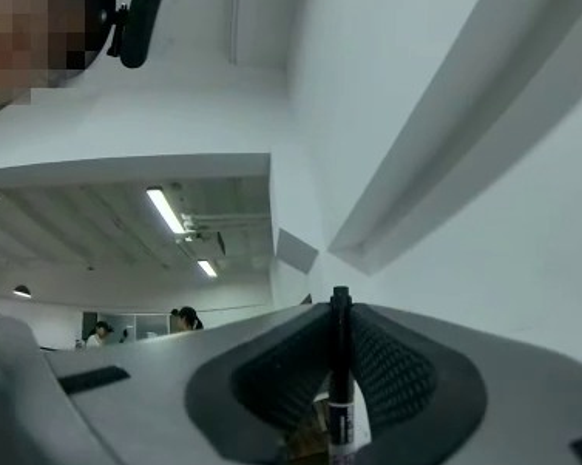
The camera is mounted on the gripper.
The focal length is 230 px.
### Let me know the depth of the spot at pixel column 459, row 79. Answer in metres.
0.29

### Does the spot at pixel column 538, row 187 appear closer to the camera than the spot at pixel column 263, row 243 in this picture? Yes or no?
yes

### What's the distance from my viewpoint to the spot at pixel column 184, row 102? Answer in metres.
1.48

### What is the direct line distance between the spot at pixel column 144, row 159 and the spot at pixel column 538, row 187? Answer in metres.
1.71

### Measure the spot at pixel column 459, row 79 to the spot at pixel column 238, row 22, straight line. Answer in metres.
1.88

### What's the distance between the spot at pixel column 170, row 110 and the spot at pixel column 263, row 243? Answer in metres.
4.14

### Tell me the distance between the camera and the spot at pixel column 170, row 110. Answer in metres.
1.43

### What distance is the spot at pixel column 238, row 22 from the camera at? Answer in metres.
1.38

